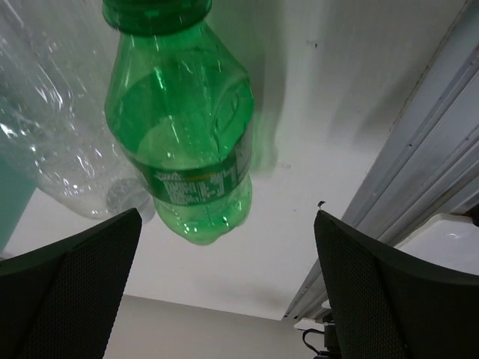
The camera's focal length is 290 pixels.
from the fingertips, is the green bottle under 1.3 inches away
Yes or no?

no

